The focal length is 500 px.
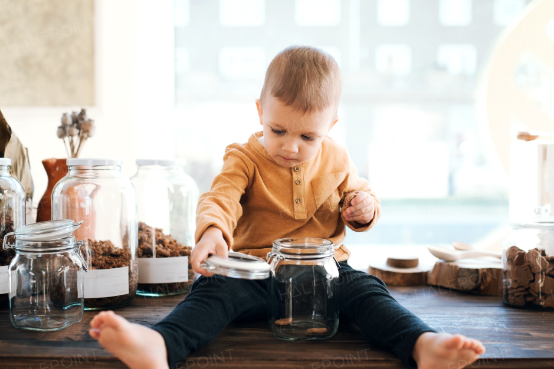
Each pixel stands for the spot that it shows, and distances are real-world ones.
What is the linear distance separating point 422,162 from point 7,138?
1716 millimetres

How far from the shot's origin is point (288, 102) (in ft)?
3.13

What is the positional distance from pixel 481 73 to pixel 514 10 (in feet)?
1.05

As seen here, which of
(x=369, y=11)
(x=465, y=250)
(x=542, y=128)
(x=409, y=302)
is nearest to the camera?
(x=409, y=302)

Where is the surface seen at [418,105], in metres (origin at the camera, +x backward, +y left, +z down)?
(-2.25, -0.63, -0.35)

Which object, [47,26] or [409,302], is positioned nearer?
[409,302]

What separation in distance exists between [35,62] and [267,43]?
964mm

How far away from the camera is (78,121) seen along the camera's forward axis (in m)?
1.22

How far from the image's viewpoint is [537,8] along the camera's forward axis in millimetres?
1854

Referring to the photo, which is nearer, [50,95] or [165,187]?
[165,187]

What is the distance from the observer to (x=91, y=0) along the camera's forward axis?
1.98 metres

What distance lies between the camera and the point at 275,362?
0.72 meters

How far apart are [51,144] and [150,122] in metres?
0.39

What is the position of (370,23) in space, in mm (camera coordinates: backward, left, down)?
(-2231, -416, -720)

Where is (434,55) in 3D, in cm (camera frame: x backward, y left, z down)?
(-225, -71, -58)

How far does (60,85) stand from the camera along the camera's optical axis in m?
2.00

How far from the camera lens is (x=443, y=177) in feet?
7.52

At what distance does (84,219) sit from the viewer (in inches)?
40.3

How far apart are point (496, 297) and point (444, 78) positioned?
4.60ft

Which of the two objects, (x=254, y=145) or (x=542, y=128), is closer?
(x=254, y=145)

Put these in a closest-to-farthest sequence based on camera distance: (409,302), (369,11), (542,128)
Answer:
(409,302) → (542,128) → (369,11)

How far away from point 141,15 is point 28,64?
49cm

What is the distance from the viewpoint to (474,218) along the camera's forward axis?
7.59 feet
